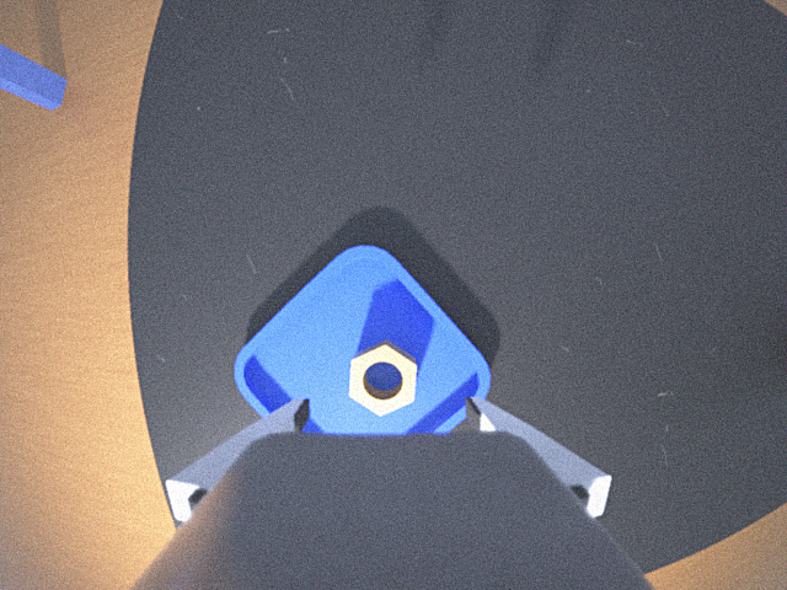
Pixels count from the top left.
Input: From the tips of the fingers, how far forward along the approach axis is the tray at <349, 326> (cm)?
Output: 8.8 centimeters
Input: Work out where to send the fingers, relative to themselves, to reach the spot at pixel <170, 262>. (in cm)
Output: Left 16.1 centimeters, up 6.7 centimeters, forward 9.6 centimeters
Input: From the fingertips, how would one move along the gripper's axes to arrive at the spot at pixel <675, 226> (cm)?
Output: Right 22.5 centimeters, up 9.7 centimeters, forward 8.0 centimeters
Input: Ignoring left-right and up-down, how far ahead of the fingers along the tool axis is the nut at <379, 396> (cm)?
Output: 7.5 centimeters
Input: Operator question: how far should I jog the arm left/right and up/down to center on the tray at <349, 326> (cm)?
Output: Left 2.4 centimeters, up 2.3 centimeters
